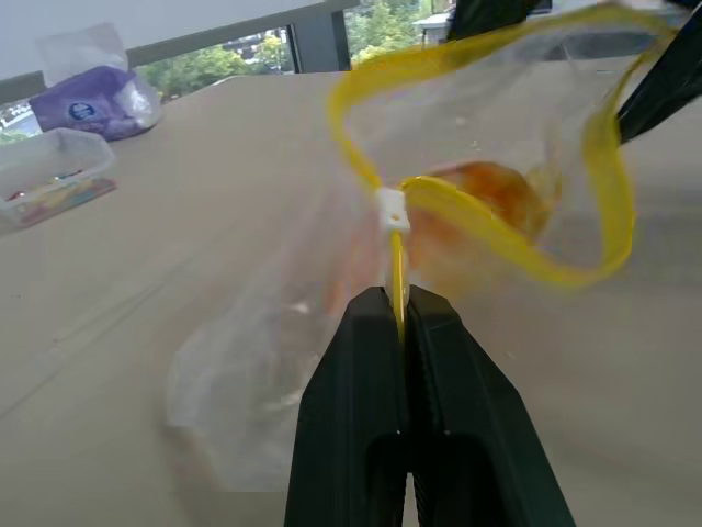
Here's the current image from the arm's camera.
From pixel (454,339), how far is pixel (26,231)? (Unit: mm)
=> 391
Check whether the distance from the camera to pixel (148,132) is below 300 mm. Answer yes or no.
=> No
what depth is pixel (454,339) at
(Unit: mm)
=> 71
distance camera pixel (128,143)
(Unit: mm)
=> 528
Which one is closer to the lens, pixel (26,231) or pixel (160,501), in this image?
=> pixel (160,501)
